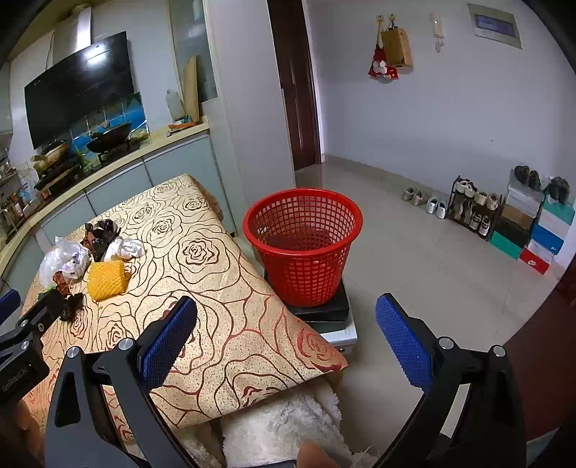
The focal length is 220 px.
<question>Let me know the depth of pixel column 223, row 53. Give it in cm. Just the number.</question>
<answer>65.9</answer>
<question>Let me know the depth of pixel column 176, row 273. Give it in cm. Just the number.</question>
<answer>29.4</answer>
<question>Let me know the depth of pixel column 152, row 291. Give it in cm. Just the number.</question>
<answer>26.8</answer>
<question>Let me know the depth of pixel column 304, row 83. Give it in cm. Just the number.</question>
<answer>183.1</answer>
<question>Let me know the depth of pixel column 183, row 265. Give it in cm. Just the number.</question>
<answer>30.7</answer>
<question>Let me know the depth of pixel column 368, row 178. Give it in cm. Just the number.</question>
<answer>194.2</answer>
